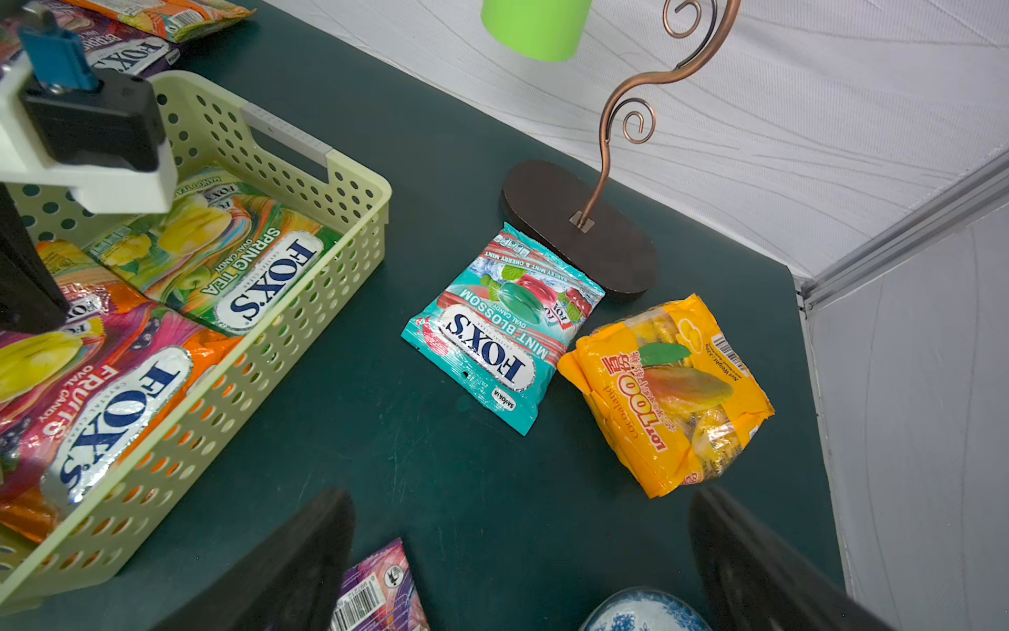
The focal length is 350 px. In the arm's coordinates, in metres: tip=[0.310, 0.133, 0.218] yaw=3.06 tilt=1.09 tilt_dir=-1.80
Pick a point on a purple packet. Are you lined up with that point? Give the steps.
Purple packet: pixel (380, 601)
Going straight down, the gripper lands at: (442, 546)
Error right in the image ≈ -0.038 m
Error up in the image ≈ -0.029 m
Image right, in the arm's axes = (cos(yaw), sin(yaw)) = (cos(3.06), sin(3.06)) = (-0.997, 0.082)
Image up, in the arm's axes = (-sin(yaw), cos(yaw)) = (-0.082, -0.997)
Move = error right × image right + error up × image up = -0.038 × (-0.997, 0.082) + (-0.029) × (-0.082, -0.997) = (0.040, 0.026) m
Target = tip + move = (0.310, 0.133) + (0.040, 0.026) = (0.350, 0.159) m
Distance to move = √(0.040² + 0.026²) = 0.048 m
Lined up (within 0.02 m)? 0.048 ≥ 0.02, so no
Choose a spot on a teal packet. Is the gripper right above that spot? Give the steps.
Teal packet: pixel (495, 332)
Going straight down, the gripper lands at: (442, 546)
Error right in the image ≈ 0.027 m
Error up in the image ≈ 0.160 m
Image right, in the arm's axes = (cos(yaw), sin(yaw)) = (cos(3.06), sin(3.06)) = (-0.997, 0.082)
Image up, in the arm's axes = (-sin(yaw), cos(yaw)) = (-0.082, -0.997)
Move = error right × image right + error up × image up = 0.027 × (-0.997, 0.082) + 0.160 × (-0.082, -0.997) = (-0.040, -0.157) m
Target = tip + move = (0.310, 0.133) + (-0.040, -0.157) = (0.270, -0.024) m
Distance to move = √((-0.040)² + (-0.157)²) = 0.162 m
Lined up (within 0.02 m)? 0.162 ≥ 0.02, so no
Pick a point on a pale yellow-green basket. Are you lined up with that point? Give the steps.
Pale yellow-green basket: pixel (208, 116)
Going straight down, the gripper lands at: (442, 546)
Error right in the image ≈ -0.248 m
Error up in the image ≈ 0.287 m
Image right, in the arm's axes = (cos(yaw), sin(yaw)) = (cos(3.06), sin(3.06)) = (-0.997, 0.082)
Image up, in the arm's axes = (-sin(yaw), cos(yaw)) = (-0.082, -0.997)
Move = error right × image right + error up × image up = -0.248 × (-0.997, 0.082) + 0.287 × (-0.082, -0.997) = (0.224, -0.306) m
Target = tip + move = (0.310, 0.133) + (0.224, -0.306) = (0.534, -0.173) m
Distance to move = √(0.224² + (-0.306)²) = 0.379 m
Lined up (within 0.02 m)? 0.379 ≥ 0.02, so no
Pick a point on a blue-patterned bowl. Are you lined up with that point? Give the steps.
Blue-patterned bowl: pixel (639, 608)
Going straight down, the gripper lands at: (442, 546)
Error right in the image ≈ 0.132 m
Error up in the image ≈ -0.032 m
Image right, in the arm's axes = (cos(yaw), sin(yaw)) = (cos(3.06), sin(3.06)) = (-0.997, 0.082)
Image up, in the arm's axes = (-sin(yaw), cos(yaw)) = (-0.082, -0.997)
Move = error right × image right + error up × image up = 0.132 × (-0.997, 0.082) + (-0.032) × (-0.082, -0.997) = (-0.129, 0.043) m
Target = tip + move = (0.310, 0.133) + (-0.129, 0.043) = (0.181, 0.176) m
Distance to move = √((-0.129)² + 0.043²) = 0.136 m
Lined up (within 0.02 m)? 0.136 ≥ 0.02, so no
